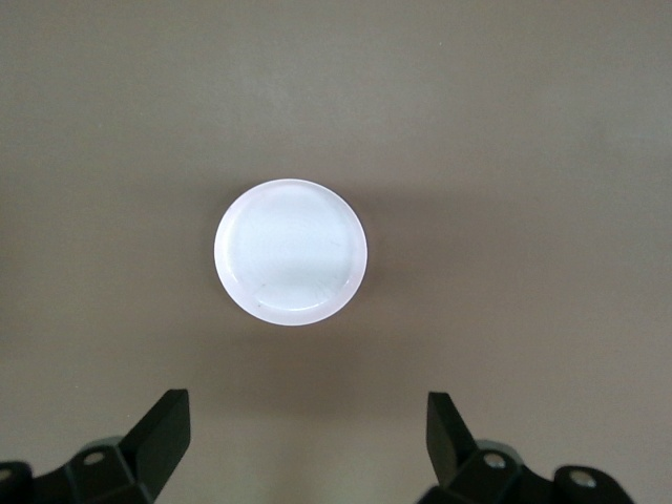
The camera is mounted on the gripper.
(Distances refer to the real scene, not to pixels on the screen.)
How far is the spot at [191, 120] to the spot at [501, 358]? Round it. Tell me briefly.
Roughly 50 centimeters.

The spot at [193, 113] or the spot at [343, 319]: which one is farther away from the camera? Tell me briefly.
The spot at [343, 319], I'd say.

Distance of the spot at [191, 120] from the lens? Round it. Answer in a sentence.
It's 47 centimeters away.

What's the as-the-crow-flies distance from the spot at [538, 198] to the spot at [343, 319]? Round it. Tell me briefly.
~29 centimeters

I want to know how far the spot at [563, 269] is from the camera. Round it. Answer in a sentence.
It's 53 centimeters away.

Distance between the spot at [193, 113] and the spot at [563, 269] please
Round it. Tell me briefly.
~50 centimeters

what is distance of the spot at [499, 257] to the camera
Round it. Answer in a sentence.
It's roughly 52 centimeters from the lens.

Estimate the distance from the camera to the spot at [538, 198]. Round it. Tell me briefly.
About 50 centimeters from the camera.

